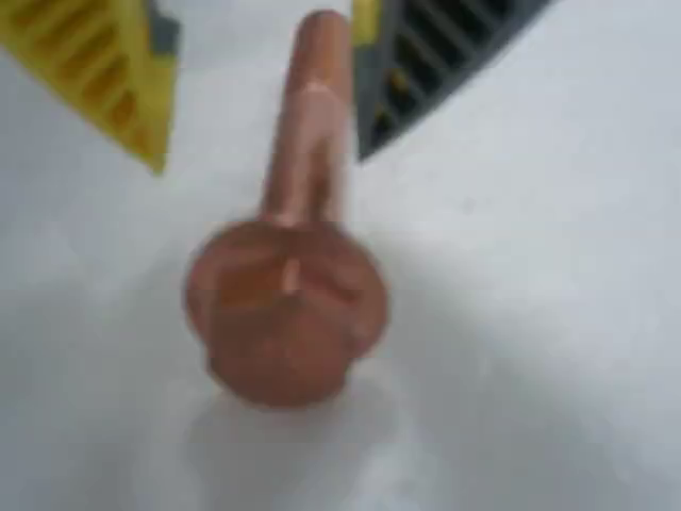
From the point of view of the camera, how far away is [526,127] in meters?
0.133

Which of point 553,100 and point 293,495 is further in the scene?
point 293,495

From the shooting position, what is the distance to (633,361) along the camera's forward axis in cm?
20.9

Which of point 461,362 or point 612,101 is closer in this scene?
point 612,101

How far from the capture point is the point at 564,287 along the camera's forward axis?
0.175 m

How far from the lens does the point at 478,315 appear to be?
0.175 meters

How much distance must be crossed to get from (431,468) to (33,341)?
178 mm

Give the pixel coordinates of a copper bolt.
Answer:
[288, 309]

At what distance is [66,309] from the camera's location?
139 mm

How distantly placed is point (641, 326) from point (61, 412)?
0.220 metres

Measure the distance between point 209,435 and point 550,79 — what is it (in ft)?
0.547

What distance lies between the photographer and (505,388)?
204mm

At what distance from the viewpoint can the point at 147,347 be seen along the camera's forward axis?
15.3cm

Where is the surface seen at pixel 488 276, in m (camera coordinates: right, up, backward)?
(0.051, -0.007, -0.164)

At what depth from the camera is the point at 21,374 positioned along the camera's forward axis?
14.9 centimetres

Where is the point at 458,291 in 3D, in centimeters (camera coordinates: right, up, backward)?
(4.1, -1.2, -16.6)

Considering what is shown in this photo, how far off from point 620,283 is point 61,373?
19.6cm
